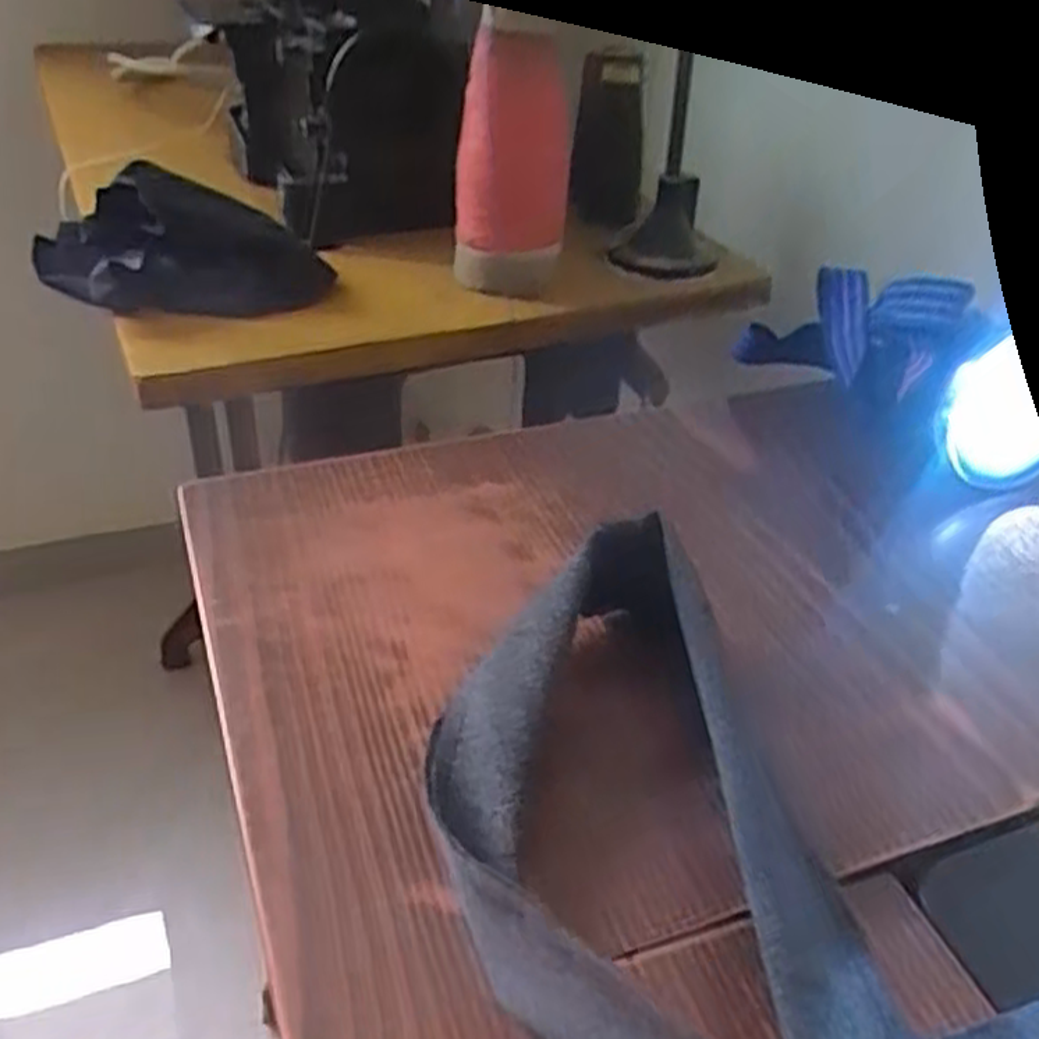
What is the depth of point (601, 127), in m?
0.64
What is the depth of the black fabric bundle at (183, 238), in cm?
57.4
